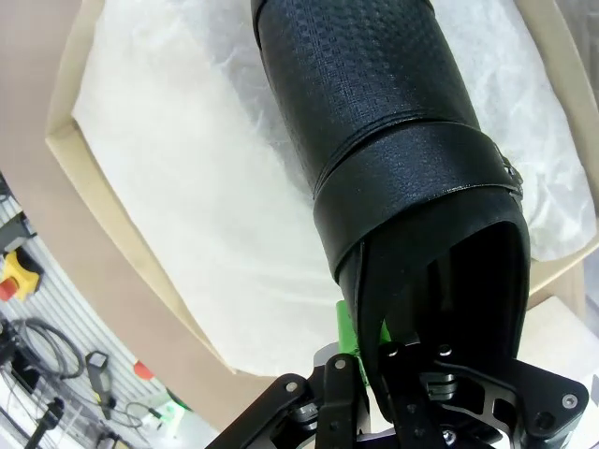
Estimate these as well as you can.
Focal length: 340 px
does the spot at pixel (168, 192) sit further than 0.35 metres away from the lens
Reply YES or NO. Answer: NO
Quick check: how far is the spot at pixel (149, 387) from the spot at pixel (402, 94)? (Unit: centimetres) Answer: 75.1 centimetres
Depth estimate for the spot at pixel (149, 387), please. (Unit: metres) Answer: 0.631 metres
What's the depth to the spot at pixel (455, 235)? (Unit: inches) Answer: 3.3 inches
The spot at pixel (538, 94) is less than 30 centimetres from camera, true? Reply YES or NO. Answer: YES
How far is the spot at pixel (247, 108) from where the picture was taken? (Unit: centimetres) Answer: 18.1 centimetres
